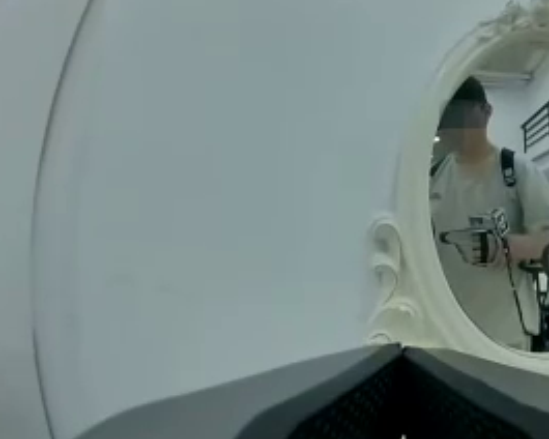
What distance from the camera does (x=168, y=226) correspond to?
638mm

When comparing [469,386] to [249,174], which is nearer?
[469,386]

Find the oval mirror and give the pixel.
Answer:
[539,199]

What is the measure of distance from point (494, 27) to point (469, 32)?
4.4 centimetres

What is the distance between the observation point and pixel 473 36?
1.269ft

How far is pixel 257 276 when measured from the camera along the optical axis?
56.1cm

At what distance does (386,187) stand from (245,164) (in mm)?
253

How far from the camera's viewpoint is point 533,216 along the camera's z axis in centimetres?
41.0

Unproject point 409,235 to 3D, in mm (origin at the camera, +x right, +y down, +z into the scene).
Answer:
(190, 26, 423)

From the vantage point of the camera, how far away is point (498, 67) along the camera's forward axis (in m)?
0.41

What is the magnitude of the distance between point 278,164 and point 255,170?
0.143 ft

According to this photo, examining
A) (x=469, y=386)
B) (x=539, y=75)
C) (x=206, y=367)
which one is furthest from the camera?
(x=206, y=367)

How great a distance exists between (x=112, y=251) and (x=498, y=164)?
78.5cm

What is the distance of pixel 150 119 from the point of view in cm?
67.5

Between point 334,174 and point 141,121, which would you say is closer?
point 334,174

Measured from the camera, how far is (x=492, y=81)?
0.42 m

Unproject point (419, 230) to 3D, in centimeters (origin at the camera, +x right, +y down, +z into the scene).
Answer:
(20.4, 2.0, 41.7)

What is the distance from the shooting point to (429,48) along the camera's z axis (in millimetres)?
444
